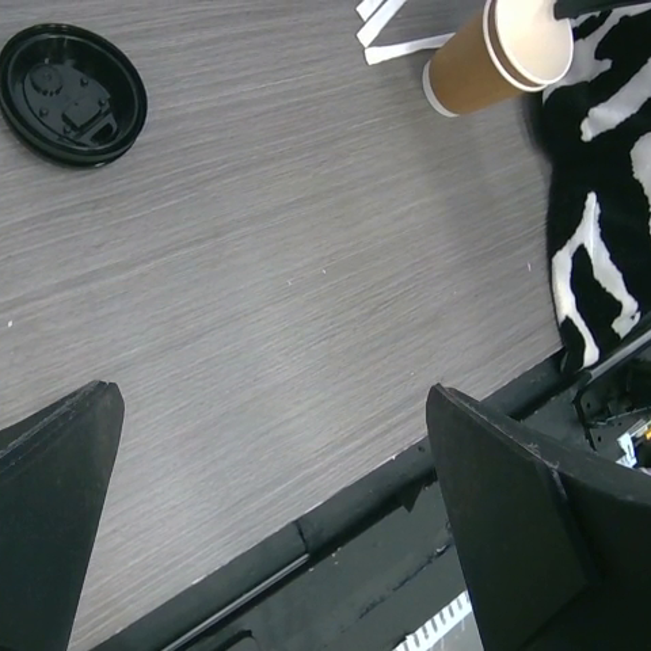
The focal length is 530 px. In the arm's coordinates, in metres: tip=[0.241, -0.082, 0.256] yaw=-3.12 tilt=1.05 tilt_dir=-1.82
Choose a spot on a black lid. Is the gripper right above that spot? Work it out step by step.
Black lid: at (71, 94)
Going straight down, the gripper lands at: (126, 390)
Gap right in the picture ≈ -0.045 m
Gap up in the picture ≈ 0.196 m
Picture right, in the arm's axes = (cos(yaw), sin(yaw)) = (cos(-3.12), sin(-3.12)) = (-1.000, -0.022)
Picture up, in the arm's axes = (-sin(yaw), cos(yaw)) = (0.022, -1.000)
Move = gap right * picture right + gap up * picture up = -0.045 * (-1.000, -0.022) + 0.196 * (0.022, -1.000) = (0.049, -0.195) m
Target = tip + move = (0.241, -0.082) + (0.049, -0.195) = (0.290, -0.277) m
Distance to move = sqrt(0.049^2 + (-0.195)^2) = 0.201 m
Lined up (within 0.02 m)? 0.201 >= 0.02, so no
